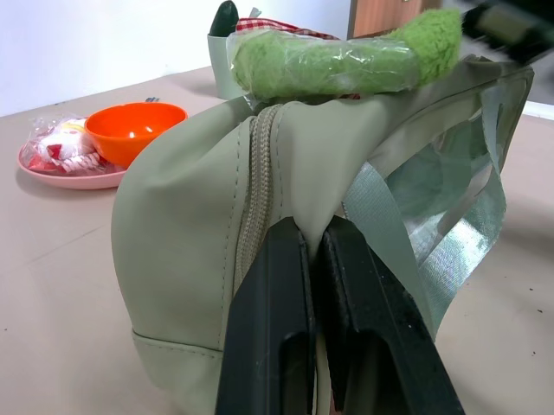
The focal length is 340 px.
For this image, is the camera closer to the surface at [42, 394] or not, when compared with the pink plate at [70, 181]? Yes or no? Yes
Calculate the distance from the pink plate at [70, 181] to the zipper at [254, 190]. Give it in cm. ~30.9 centimeters
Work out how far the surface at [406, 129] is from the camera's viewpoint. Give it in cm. ~12.7 centimeters
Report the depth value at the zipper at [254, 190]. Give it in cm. ~10.3 centimeters
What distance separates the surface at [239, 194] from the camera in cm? ~10.4 centimeters
